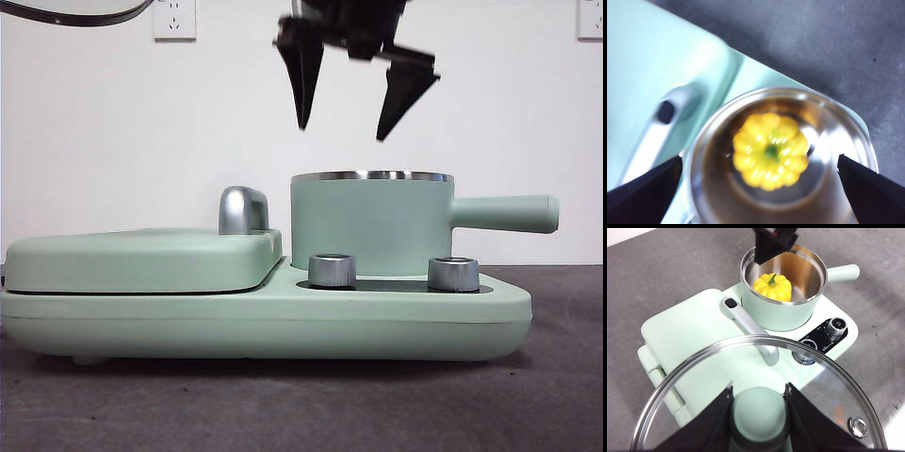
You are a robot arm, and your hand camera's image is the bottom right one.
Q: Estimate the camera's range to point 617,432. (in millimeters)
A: 357 mm.
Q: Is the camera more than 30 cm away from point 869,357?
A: Yes.
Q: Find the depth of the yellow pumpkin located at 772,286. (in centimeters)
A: 40.1 cm.
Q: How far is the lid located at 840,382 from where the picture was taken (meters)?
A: 0.163 m.
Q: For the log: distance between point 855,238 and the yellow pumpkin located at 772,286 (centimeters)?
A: 45.2 cm.
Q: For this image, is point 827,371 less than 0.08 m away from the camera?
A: No.
